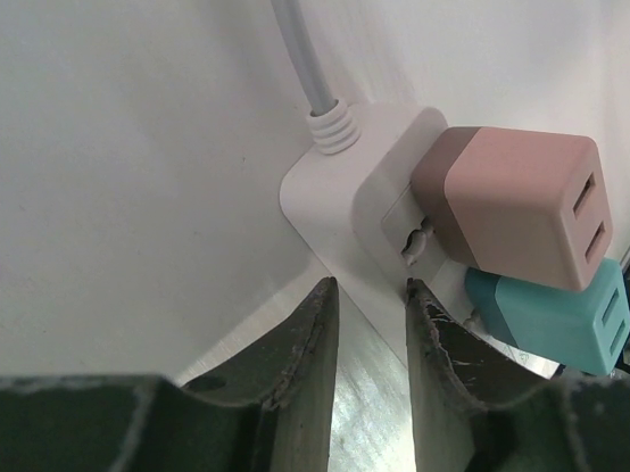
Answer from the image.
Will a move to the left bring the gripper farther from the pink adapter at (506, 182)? yes
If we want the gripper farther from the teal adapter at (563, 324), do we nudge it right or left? left
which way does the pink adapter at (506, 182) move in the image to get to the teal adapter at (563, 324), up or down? down
